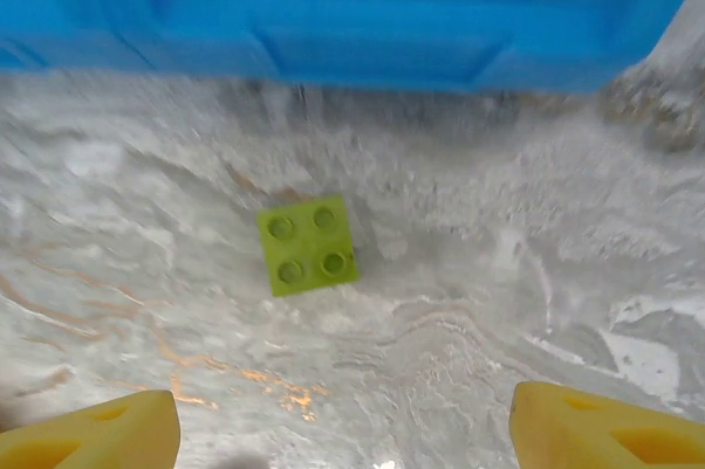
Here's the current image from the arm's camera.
end effector to the green brick near 308,245 axial ... 76 mm.
the green brick near 308,245 lateral side ... Left.
